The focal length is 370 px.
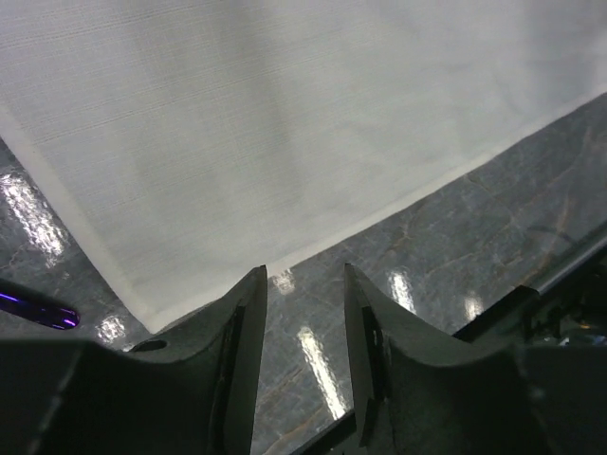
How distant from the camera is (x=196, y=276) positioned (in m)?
0.210

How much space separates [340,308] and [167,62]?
7.27 inches

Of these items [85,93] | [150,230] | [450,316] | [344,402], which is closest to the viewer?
[85,93]

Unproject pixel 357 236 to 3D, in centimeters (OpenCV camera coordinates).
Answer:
(3.3, 0.5, 25.5)

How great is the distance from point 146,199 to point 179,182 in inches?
0.73

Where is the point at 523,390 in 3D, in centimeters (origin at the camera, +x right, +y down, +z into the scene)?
(1.9, 1.4, 3.2)

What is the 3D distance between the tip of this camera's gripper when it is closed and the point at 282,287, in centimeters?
9.1

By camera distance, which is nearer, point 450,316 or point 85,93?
point 85,93

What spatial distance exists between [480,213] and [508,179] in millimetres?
41

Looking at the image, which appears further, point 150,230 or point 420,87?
point 420,87

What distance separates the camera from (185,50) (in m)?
0.180

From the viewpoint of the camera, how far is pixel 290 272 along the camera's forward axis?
0.237 meters

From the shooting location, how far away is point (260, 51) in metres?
0.197

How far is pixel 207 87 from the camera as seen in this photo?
7.44 inches

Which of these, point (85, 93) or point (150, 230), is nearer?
point (85, 93)

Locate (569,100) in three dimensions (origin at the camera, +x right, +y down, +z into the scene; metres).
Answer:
(0.232, -0.115, 0.327)

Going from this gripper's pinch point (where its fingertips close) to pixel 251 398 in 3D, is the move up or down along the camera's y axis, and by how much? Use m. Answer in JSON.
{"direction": "down", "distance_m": 0.032}

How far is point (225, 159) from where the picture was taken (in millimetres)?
202

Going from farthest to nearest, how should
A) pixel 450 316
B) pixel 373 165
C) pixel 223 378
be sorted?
pixel 450 316 → pixel 373 165 → pixel 223 378

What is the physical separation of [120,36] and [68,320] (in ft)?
0.452

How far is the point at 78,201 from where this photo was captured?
175 mm

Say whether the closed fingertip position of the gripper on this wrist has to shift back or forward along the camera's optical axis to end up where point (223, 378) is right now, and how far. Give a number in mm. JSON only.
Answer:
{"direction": "back", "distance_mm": 74}

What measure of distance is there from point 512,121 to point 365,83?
14.8cm

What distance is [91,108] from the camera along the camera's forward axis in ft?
0.553

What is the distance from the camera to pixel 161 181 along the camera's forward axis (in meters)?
0.190

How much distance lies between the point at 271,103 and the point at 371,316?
14.8 cm

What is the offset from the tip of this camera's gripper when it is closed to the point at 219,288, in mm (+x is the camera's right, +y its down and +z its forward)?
(-51, 16, 68)
